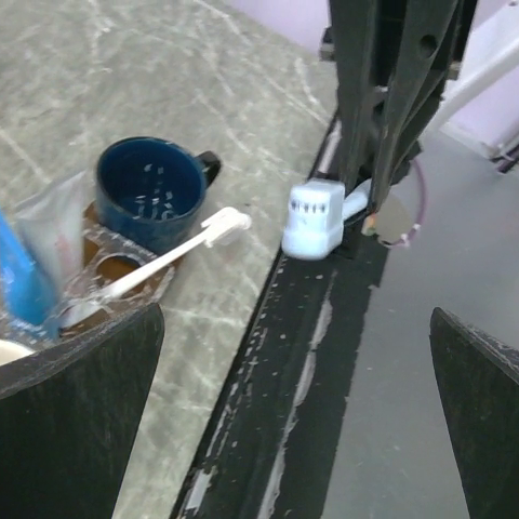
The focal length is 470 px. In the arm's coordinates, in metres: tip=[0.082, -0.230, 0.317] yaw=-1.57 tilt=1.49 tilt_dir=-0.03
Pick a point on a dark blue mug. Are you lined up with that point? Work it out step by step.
Dark blue mug: pixel (154, 178)
Spot straight below the gripper: (157, 475)
Offset right in the image ≈ -0.060 m
Offset up in the image ≈ 0.241 m
Image right, in the arm's axes = (cos(yaw), sin(yaw)) = (cos(-1.57), sin(-1.57)) = (0.001, -1.000)
Image up, in the arm's axes = (-sin(yaw), cos(yaw)) = (1.000, 0.001)
Move = offset right * image right + offset up * image up = -0.060 * (0.001, -1.000) + 0.241 * (1.000, 0.001) = (0.241, 0.060) m
Target = tip + move = (0.082, -0.230) + (0.241, 0.060) = (0.323, -0.170) m
Length of the move = sqrt(0.241^2 + 0.060^2) = 0.248 m
Lined up (within 0.02 m)? 0.248 >= 0.02, so no
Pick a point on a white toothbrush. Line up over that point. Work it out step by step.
White toothbrush: pixel (229, 221)
Spot straight below the gripper: (157, 475)
Offset right in the image ≈ -0.003 m
Offset up in the image ≈ 0.131 m
Image right, in the arm's axes = (cos(yaw), sin(yaw)) = (cos(-1.57), sin(-1.57)) = (0.001, -1.000)
Image up, in the arm's axes = (-sin(yaw), cos(yaw)) = (1.000, 0.001)
Move = offset right * image right + offset up * image up = -0.003 * (0.001, -1.000) + 0.131 * (1.000, 0.001) = (0.131, 0.003) m
Target = tip + move = (0.082, -0.230) + (0.131, 0.003) = (0.213, -0.227) m
Length of the move = sqrt(0.131^2 + 0.003^2) = 0.131 m
Lined up before moving (within 0.02 m)? 0.131 >= 0.02, so no
